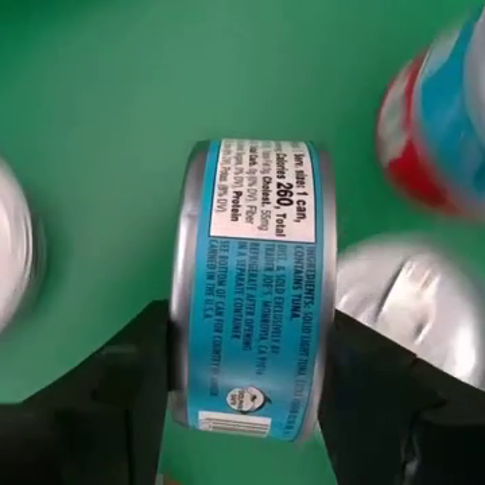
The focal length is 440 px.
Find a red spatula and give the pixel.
Red spatula not found.
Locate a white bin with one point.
Not visible.
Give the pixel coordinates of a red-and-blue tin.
(482, 121)
